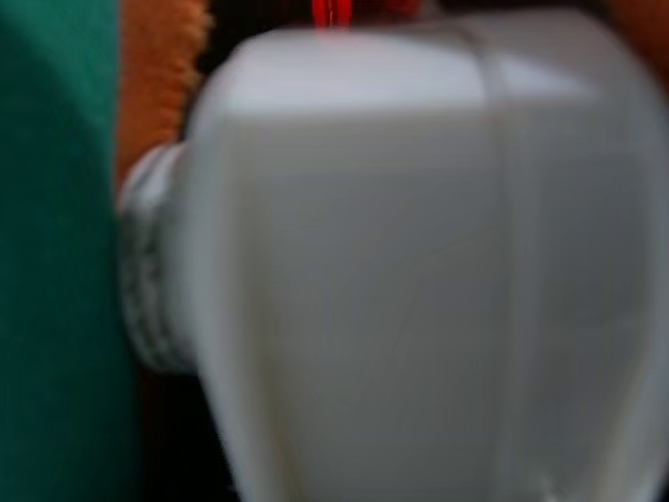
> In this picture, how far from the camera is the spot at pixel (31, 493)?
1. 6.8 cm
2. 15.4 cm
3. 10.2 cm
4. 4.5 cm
1. 6.8 cm
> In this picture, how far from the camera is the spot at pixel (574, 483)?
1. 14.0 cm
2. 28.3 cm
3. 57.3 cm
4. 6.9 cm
4. 6.9 cm
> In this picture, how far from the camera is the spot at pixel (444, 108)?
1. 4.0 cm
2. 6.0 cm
2. 6.0 cm
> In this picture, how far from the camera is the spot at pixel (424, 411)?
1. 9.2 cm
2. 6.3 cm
2. 6.3 cm
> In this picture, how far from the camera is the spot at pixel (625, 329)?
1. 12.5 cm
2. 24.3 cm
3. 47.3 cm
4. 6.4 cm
4. 6.4 cm
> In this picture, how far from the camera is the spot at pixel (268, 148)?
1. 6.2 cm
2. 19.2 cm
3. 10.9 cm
1. 6.2 cm
